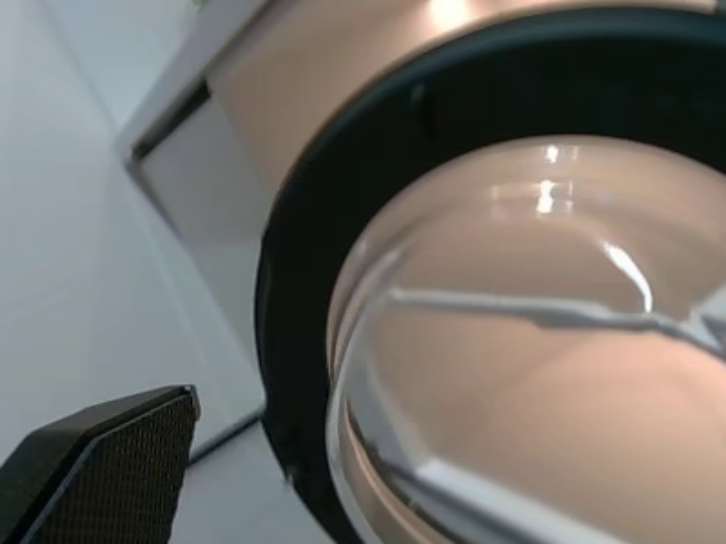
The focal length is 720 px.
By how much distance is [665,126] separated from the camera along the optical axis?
1.009 feet

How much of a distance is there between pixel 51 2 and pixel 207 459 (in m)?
1.019

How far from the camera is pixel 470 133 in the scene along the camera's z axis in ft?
1.127

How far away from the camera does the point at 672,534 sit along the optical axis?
35.2cm

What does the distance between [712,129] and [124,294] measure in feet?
4.900

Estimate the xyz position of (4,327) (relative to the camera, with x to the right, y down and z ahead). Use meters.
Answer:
(-0.740, 0.118, 1.522)

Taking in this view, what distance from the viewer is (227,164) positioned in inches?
43.78

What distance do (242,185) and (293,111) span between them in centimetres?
16.5

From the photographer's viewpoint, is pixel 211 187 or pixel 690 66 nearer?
pixel 690 66

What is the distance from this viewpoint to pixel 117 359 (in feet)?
5.319

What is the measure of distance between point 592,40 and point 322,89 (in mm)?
738

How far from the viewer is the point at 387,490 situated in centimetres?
40.7

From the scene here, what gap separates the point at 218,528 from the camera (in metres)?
1.305

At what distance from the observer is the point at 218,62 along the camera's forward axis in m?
0.913

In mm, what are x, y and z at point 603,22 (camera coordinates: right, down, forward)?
(103, -106, 307)

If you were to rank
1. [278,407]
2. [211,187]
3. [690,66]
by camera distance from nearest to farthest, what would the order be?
1. [690,66]
2. [278,407]
3. [211,187]

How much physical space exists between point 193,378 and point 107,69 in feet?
2.282

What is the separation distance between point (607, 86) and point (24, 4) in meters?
1.508

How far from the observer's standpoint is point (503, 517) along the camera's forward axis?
1.308 ft

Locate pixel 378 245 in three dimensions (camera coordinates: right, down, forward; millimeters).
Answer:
(8, -13, 379)

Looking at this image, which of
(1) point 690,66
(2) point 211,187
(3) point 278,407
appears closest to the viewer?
(1) point 690,66

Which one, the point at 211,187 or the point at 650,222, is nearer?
the point at 650,222
